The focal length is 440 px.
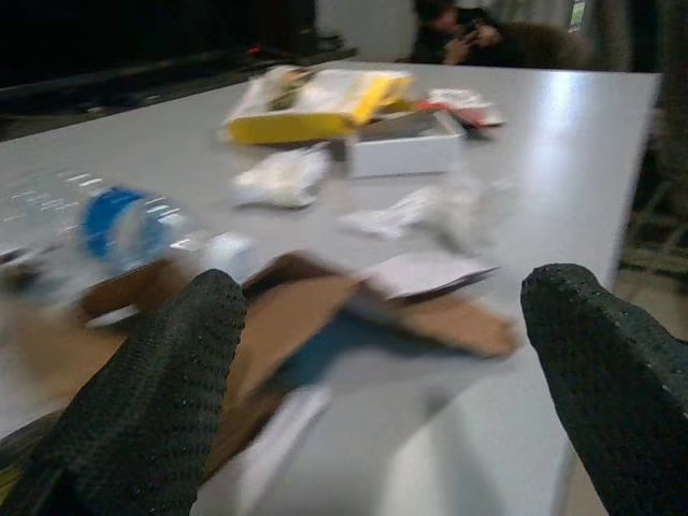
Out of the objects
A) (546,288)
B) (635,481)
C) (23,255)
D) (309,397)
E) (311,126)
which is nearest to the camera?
(635,481)

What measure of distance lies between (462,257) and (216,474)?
0.19 metres

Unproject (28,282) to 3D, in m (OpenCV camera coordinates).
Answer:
(-0.185, 0.014, 0.253)

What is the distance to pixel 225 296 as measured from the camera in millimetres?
92

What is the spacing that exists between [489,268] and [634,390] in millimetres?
217

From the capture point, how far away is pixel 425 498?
157 mm

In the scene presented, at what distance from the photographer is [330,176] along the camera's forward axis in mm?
422

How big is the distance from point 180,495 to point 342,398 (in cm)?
13.0

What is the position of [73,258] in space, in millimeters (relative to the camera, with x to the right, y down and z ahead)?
(-172, 0, 275)

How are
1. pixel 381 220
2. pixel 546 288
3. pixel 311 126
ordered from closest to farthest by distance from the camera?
pixel 546 288
pixel 381 220
pixel 311 126

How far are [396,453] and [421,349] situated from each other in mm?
57

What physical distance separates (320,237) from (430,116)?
22.9 centimetres

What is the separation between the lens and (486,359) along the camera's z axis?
21.1 centimetres

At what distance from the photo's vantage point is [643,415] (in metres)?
0.06

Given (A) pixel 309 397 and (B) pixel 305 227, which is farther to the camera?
(B) pixel 305 227

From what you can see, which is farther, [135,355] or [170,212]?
[170,212]

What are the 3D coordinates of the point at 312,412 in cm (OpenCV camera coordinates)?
(-1.5, 6.6, 18.8)

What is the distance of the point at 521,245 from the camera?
0.30m

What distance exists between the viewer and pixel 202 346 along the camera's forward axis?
7.8 cm

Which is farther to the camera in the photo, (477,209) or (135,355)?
(477,209)

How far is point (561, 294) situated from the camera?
0.275ft

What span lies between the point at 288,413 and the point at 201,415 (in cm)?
11.8

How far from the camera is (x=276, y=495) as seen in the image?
15.9 centimetres
